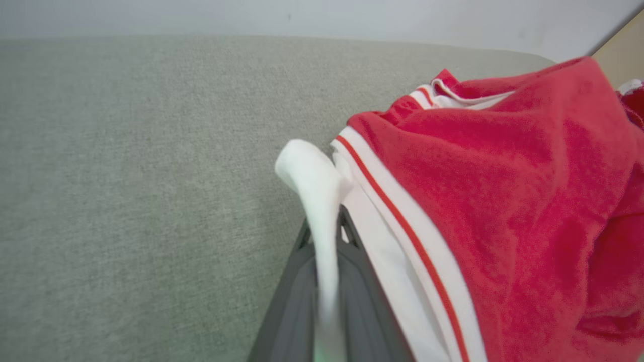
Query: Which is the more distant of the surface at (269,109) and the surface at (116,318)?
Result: The surface at (269,109)
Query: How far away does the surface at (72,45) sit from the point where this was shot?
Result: 18.3 cm
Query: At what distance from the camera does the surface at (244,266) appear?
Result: 11.8 cm
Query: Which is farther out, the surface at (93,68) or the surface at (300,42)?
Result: The surface at (300,42)
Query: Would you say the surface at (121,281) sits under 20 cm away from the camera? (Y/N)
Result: Y
